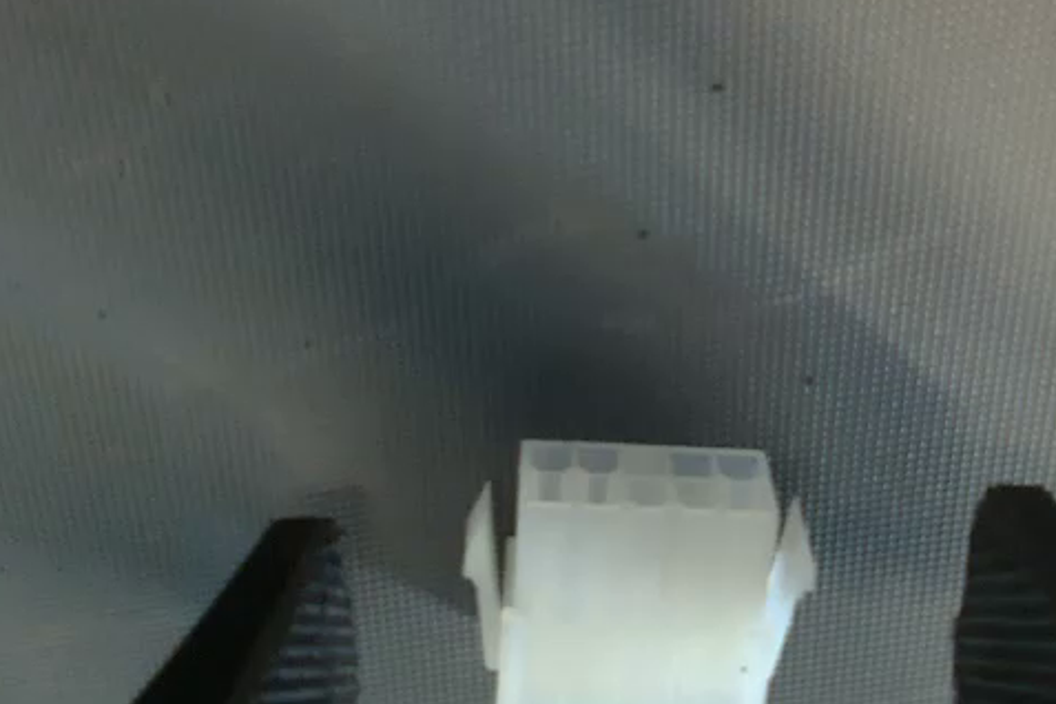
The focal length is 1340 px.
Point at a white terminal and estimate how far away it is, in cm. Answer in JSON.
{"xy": [656, 589], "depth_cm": 11.7}
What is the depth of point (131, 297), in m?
0.117
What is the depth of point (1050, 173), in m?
0.113
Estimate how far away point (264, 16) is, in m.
0.107
